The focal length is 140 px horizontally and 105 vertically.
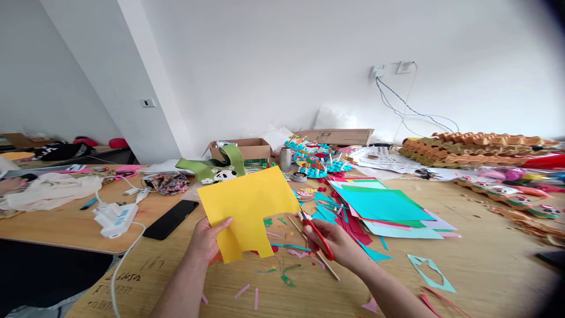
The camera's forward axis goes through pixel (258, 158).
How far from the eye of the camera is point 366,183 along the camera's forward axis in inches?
23.73

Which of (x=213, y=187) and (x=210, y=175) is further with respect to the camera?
(x=210, y=175)

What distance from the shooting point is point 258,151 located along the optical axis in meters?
0.740

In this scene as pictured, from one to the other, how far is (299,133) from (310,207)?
837 millimetres

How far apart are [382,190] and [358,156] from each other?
42.7 centimetres

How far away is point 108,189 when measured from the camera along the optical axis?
67.4 cm

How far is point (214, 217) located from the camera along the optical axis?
1.051 feet

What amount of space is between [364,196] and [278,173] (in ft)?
1.365

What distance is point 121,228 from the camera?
1.385ft

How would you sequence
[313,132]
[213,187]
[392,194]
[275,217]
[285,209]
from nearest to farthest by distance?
1. [285,209]
2. [213,187]
3. [275,217]
4. [392,194]
5. [313,132]

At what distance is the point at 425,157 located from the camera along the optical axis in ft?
2.531

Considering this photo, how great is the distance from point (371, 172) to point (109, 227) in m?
1.086

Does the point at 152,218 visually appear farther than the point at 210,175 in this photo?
No

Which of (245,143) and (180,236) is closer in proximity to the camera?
(180,236)

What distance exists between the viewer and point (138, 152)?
148.6 cm

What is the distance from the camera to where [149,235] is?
0.400m

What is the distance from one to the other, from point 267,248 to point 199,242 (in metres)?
0.131

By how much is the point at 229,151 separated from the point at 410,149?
1.134m

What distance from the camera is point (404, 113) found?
0.941 m

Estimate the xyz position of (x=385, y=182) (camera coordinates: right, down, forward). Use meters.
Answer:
(0.582, 0.144, 0.631)

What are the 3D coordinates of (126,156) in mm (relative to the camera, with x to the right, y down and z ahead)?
(-1473, -22, 1543)

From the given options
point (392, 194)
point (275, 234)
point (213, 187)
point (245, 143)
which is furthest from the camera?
point (245, 143)

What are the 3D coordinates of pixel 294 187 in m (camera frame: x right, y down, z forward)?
(0.158, 0.166, 0.594)
